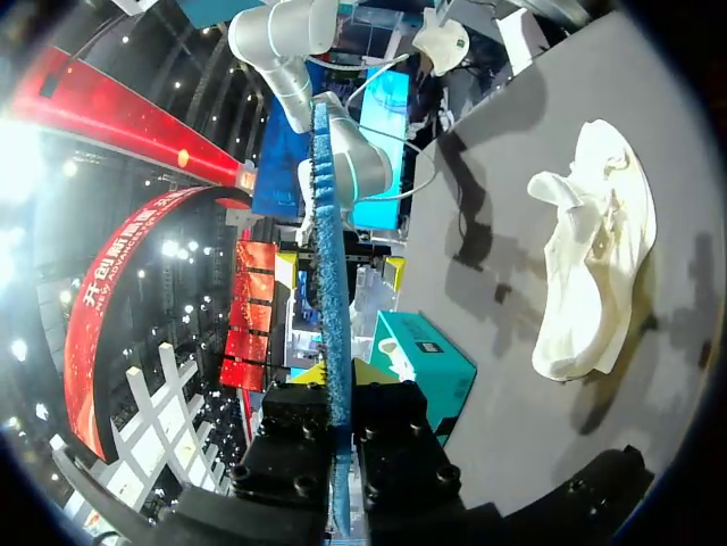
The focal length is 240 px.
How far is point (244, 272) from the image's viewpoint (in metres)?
6.748

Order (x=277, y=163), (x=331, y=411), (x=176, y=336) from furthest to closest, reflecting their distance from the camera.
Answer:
(x=176, y=336), (x=277, y=163), (x=331, y=411)

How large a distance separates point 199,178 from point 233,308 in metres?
4.073

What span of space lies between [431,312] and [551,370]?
53.6 centimetres

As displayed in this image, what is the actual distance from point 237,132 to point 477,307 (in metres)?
7.572

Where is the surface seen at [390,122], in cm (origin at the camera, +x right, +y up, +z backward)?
(39.3, 172.0, -236.1)

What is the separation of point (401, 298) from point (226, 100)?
712.6 cm

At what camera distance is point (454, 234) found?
0.584 metres

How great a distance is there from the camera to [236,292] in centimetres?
674.5

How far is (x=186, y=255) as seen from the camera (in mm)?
4933

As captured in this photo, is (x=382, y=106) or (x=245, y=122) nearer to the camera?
(x=382, y=106)

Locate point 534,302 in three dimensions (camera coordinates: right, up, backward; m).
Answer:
(0.274, -0.046, -0.293)

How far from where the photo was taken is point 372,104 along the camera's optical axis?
228.6cm

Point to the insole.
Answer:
(331, 284)

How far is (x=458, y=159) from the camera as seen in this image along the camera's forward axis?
570mm

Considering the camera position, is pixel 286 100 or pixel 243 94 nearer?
pixel 286 100

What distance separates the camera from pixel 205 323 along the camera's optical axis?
5.878m

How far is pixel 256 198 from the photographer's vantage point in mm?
2130
